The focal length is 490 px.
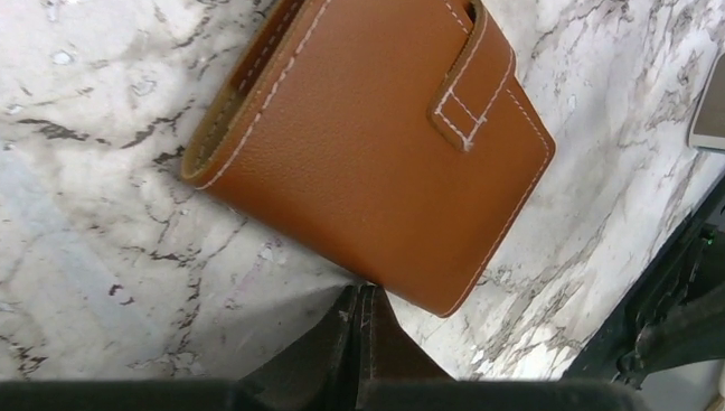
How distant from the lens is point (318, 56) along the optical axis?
0.337 feet

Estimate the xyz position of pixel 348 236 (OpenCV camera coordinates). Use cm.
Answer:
(-0.3, 0.8, 12.4)

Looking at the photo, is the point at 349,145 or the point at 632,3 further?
the point at 632,3

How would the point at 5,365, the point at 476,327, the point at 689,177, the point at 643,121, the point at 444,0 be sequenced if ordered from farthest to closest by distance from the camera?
1. the point at 689,177
2. the point at 643,121
3. the point at 476,327
4. the point at 444,0
5. the point at 5,365

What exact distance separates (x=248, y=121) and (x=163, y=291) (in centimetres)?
4.6

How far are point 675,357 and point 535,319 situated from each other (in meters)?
0.113

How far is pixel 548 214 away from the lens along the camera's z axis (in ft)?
0.717

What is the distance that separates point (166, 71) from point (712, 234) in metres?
0.398

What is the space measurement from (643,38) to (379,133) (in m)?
0.188

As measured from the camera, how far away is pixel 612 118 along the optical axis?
0.234 metres

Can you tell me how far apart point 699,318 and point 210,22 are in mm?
137

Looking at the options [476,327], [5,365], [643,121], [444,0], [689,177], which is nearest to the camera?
[5,365]

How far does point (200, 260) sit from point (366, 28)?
6.5 centimetres

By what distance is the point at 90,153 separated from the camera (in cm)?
9.7

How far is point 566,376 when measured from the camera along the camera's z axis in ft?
0.942

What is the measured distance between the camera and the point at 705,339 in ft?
0.398

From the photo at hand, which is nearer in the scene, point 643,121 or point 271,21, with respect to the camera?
point 271,21

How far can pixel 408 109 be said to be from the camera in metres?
0.122

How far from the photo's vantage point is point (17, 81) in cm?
8.7

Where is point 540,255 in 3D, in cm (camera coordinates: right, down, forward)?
(8.4, 2.4, 22.3)

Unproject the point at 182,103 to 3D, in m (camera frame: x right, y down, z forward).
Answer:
(-0.038, -0.021, 0.106)

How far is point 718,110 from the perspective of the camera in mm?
299

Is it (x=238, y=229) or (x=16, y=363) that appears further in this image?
(x=238, y=229)
